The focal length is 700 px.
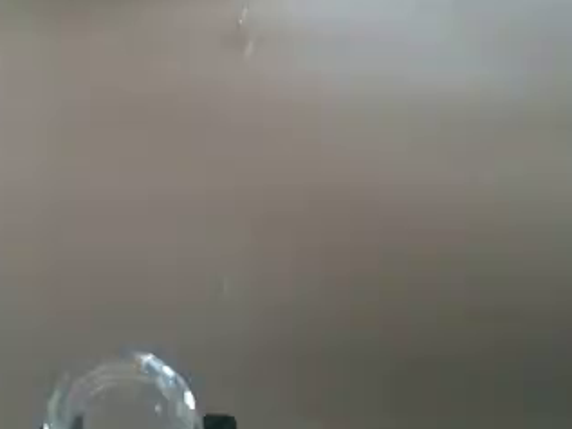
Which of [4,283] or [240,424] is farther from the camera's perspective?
[4,283]

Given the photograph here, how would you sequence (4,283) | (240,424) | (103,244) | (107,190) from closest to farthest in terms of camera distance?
(240,424) → (4,283) → (103,244) → (107,190)

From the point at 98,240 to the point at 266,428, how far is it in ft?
0.345

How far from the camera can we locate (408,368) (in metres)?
0.262

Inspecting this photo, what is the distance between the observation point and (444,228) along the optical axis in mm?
317

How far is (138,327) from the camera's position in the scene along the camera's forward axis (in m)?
0.257

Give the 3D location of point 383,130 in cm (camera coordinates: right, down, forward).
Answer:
(4.7, -4.2, 36.1)

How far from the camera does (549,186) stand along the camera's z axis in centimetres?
34.6

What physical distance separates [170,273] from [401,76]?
0.190 meters

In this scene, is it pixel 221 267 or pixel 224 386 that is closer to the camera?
pixel 224 386

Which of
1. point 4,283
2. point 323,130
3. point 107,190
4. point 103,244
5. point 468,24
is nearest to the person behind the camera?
point 4,283

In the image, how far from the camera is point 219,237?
29.5 centimetres

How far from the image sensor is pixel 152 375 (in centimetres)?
13.8

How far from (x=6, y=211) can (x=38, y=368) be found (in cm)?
8.2

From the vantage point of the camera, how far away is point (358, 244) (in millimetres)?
303

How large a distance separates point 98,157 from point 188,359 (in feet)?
0.384

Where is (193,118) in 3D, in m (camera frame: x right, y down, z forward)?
(-0.047, -0.048, 0.349)

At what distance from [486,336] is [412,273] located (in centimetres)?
3.7

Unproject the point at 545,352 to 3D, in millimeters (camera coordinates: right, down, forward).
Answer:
(96, 52, 277)

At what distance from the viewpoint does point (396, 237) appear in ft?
1.016

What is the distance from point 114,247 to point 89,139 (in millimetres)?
72

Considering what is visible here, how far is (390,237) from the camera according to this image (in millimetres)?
309
